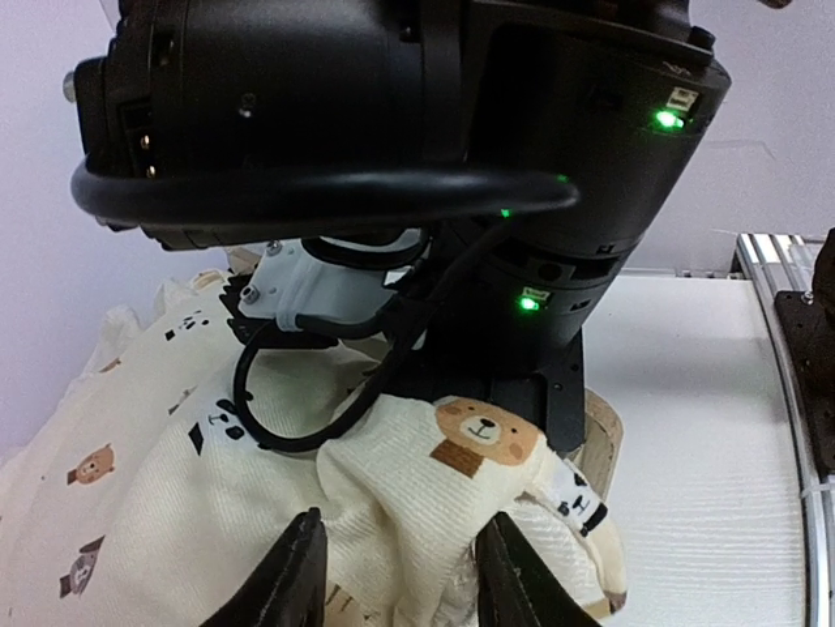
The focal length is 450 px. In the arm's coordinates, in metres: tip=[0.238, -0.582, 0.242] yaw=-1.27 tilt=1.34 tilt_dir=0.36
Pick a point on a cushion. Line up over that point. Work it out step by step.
Cushion: at (431, 497)
Where the gripper would land: (404, 536)
Error right in the picture ≈ 0.008 m
Error up in the picture ≈ 0.007 m
Picture right, in the arm's axes = (cos(yaw), sin(yaw)) = (cos(-1.27), sin(-1.27)) = (0.296, -0.955)
Picture up, in the arm's axes = (-sin(yaw), cos(yaw)) = (0.955, 0.296)
Move = error right × picture right + error up × picture up = 0.008 × (0.296, -0.955) + 0.007 × (0.955, 0.296) = (0.009, -0.006) m
Goal = tip + move = (0.238, -0.582) + (0.009, -0.006) = (0.247, -0.588) m
Distance to move = √(0.009² + (-0.006)²) = 0.011 m
Lined up to begin with (within 0.02 m)? 0.011 < 0.02, so yes
